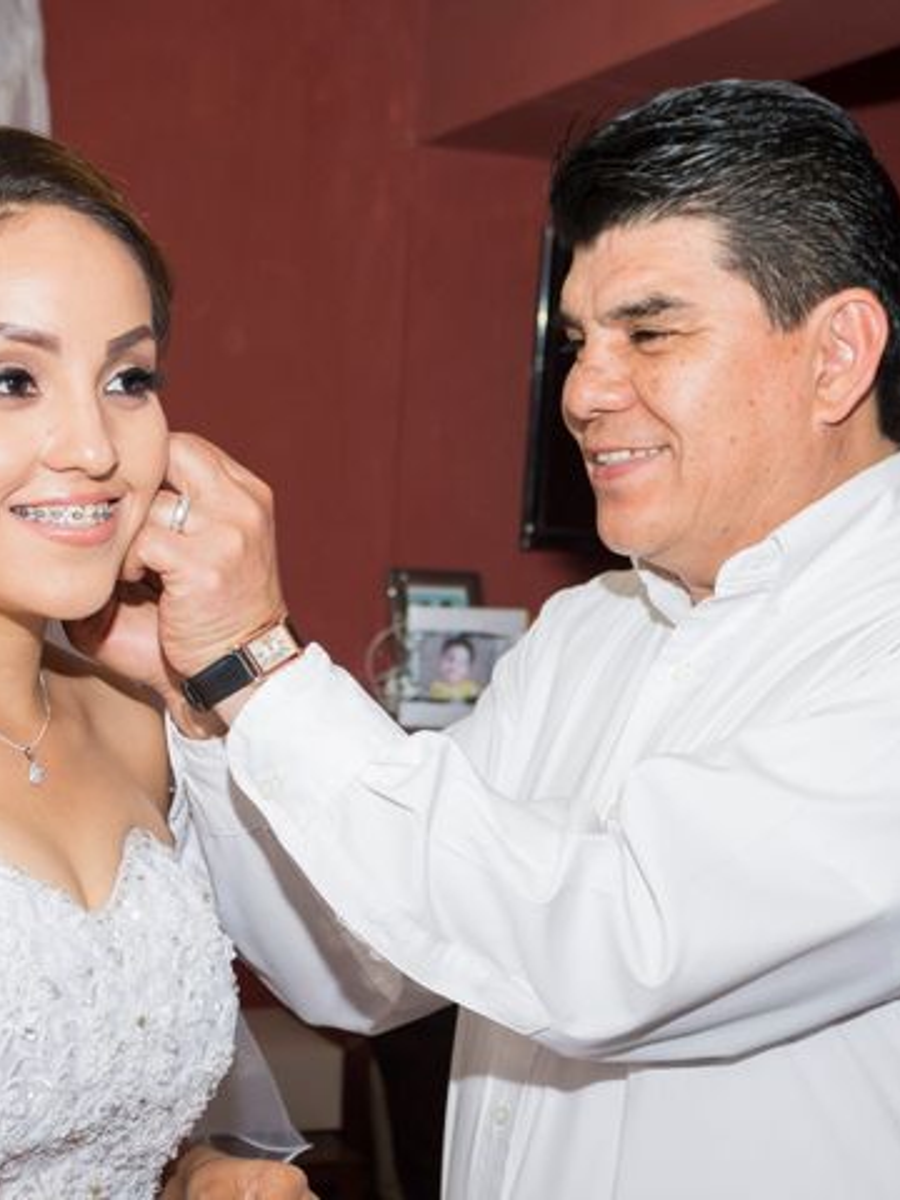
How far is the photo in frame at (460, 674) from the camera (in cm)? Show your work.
Edge pixels: (401, 633), (524, 632)
Physical span ≈ 27.2 cm
Span in pixels = √((524 − 401)² + (633 − 632)²) = 123 px
Focal length ≈ 1820 px
Depth = focal length × physical span / span in pixels = 1820 × 27.2 / 123 = 402.5 cm
